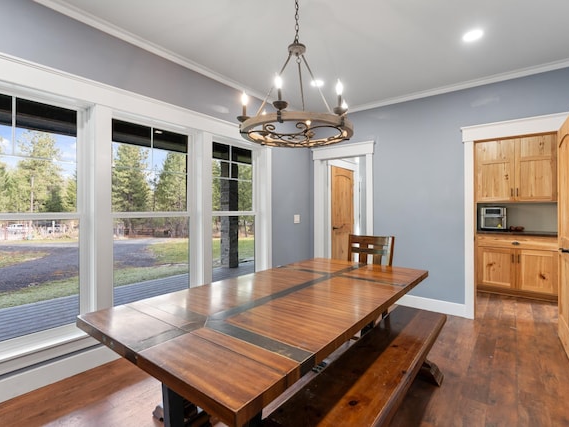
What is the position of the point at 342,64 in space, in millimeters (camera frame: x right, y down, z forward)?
(581, -1483, 3032)

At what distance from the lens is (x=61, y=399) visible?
6.82ft

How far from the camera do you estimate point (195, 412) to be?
178 centimetres

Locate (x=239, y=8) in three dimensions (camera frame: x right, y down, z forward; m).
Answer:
(-0.32, -1.49, 2.23)

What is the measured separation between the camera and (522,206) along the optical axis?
15.4 ft

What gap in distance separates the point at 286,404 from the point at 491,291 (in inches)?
179

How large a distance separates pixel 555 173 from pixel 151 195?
5.09 m

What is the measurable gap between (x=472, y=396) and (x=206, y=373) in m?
1.98

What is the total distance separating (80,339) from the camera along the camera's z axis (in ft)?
7.89

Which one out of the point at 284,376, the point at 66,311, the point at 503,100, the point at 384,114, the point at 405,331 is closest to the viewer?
the point at 284,376

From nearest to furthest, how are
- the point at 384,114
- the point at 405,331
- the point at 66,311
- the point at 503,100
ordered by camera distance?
the point at 405,331, the point at 66,311, the point at 503,100, the point at 384,114

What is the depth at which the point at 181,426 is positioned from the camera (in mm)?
1426

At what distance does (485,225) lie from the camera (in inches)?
190

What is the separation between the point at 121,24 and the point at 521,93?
3.85 metres

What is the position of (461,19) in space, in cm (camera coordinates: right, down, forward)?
(136, -149, 231)

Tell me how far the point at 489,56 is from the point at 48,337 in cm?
444

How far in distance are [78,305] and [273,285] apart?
1672 mm

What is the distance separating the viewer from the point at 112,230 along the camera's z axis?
2.59 m

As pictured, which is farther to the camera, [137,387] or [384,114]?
[384,114]

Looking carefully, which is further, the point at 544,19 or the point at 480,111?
the point at 480,111

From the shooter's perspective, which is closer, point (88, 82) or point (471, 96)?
point (88, 82)

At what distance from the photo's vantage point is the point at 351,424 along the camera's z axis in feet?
3.80

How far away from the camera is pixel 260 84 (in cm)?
352
